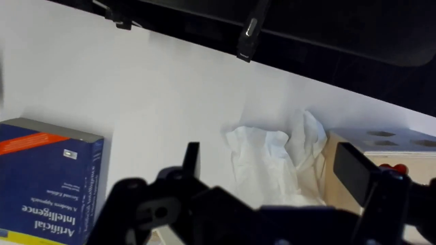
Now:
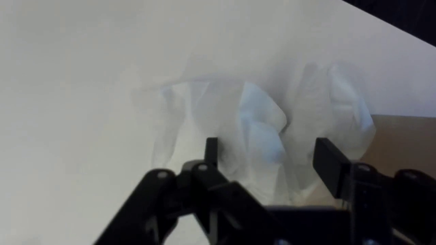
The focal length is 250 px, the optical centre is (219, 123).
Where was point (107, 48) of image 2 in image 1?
[207, 114]
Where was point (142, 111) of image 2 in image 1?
[224, 138]
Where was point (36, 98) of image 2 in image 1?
[180, 138]
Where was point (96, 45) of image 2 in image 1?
[202, 113]
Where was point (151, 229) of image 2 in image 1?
on the gripper
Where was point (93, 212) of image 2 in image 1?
[209, 182]
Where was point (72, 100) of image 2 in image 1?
[195, 137]
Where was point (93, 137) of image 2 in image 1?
[206, 151]
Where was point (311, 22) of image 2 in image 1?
[295, 91]
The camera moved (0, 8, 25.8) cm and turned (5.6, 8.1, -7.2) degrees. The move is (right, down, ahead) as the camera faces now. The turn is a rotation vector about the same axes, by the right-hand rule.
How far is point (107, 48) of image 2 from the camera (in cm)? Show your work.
Match in image 1: (207, 114)
Lens distortion: small
With the camera's turn undone = (207, 114) rotated by (-5.6, -8.1, 7.2) degrees = (171, 135)
Disparity in y = 135 − 48 = 87 px
Pixels from centre = 135 − 123 = 12 px
Depth = (focal length × move down − pixels from centre × move ahead) ÷ disparity = (250 × 8 − 12 × 25.8) ÷ 87 = (2000 − 309.6) ÷ 87 = 1690.4 ÷ 87 = 19.4 cm
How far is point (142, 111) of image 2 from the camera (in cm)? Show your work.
Match in image 1: (224, 138)
Lens distortion: small
With the camera's turn undone = (224, 138) rotated by (-5.6, -8.1, 7.2) degrees = (185, 161)
Disparity in y = 161 − 111 = 50 px
Pixels from centre = 161 − 123 = 38 px
Depth = (focal length × move down − pixels from centre × move ahead) ÷ disparity = (250 × 8 − 38 × 25.8) ÷ 50 = (2000 − 980.4) ÷ 50 = 1019.6 ÷ 50 = 20.4 cm
